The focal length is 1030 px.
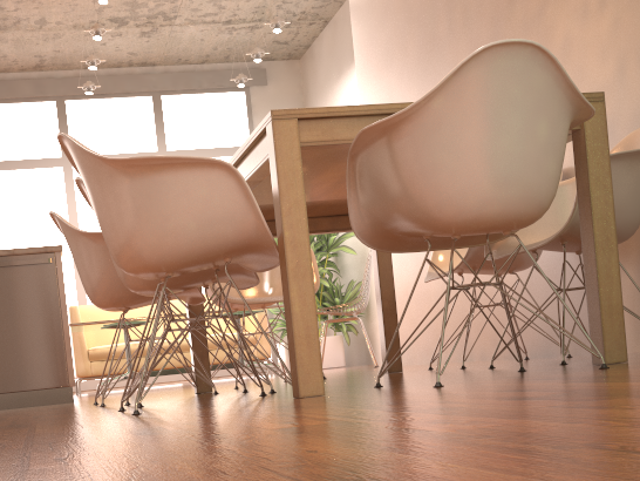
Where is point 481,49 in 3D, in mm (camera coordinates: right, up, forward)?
(403, 471, 2761)

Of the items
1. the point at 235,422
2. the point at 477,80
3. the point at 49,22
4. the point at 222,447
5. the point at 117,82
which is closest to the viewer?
the point at 222,447

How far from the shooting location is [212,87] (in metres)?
11.5

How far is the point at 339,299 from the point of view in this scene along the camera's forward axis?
9826 mm

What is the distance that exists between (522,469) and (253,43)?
1053 centimetres

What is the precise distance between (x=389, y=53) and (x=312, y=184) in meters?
3.10

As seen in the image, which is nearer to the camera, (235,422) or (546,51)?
(235,422)

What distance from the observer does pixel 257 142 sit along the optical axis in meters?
3.25

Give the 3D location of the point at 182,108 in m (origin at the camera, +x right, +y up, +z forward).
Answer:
(-1.49, 1.40, 11.44)

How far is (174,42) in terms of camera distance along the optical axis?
1073 centimetres

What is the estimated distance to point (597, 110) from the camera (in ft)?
10.7

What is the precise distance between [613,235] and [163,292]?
4.46ft

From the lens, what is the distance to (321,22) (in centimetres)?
1072

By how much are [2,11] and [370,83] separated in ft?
12.3

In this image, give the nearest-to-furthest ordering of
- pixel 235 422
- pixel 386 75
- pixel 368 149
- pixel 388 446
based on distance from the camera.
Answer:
pixel 388 446 → pixel 235 422 → pixel 368 149 → pixel 386 75

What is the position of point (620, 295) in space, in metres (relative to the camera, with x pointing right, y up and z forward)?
(0.90, -0.17, 3.20)

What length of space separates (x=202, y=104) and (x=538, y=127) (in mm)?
8896

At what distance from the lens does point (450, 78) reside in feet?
9.14

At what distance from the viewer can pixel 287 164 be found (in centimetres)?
298

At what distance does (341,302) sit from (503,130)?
723 cm

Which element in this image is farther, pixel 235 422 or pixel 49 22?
pixel 49 22

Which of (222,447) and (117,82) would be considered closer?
(222,447)

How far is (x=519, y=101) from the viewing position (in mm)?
2832
